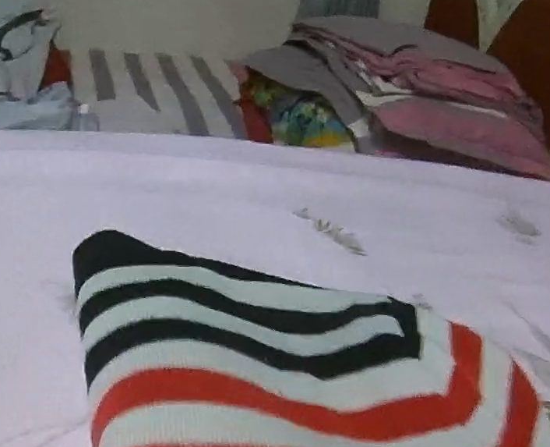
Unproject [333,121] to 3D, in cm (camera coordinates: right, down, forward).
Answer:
(11.8, -20.1, 112.5)

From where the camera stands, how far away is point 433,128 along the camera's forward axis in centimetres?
101.1

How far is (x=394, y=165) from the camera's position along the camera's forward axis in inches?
22.45

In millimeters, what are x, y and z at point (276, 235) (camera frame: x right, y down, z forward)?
(1, 8, 412)

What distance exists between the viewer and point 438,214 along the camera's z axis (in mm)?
510

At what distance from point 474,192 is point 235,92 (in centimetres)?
106.4

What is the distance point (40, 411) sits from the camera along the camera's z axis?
0.236 meters

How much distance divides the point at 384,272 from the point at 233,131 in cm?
96.2

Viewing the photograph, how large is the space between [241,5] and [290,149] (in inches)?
54.34

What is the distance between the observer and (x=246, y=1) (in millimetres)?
1776

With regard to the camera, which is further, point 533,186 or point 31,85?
point 31,85

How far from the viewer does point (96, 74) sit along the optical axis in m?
1.480

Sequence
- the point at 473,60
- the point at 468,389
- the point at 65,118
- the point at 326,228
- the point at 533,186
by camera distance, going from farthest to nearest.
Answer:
the point at 473,60, the point at 65,118, the point at 533,186, the point at 326,228, the point at 468,389

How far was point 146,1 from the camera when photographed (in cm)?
167.3

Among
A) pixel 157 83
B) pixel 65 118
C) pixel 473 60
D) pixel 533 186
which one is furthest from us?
pixel 157 83

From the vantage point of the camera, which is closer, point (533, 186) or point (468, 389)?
point (468, 389)

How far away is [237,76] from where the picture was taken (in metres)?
1.657

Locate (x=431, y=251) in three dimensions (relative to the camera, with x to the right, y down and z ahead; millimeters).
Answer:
(125, 18, 452)

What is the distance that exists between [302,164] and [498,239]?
0.188m

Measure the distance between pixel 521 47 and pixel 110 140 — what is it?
136.7 cm

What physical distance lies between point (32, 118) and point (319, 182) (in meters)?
0.726

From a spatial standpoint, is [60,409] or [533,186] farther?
[533,186]

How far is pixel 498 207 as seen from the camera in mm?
562
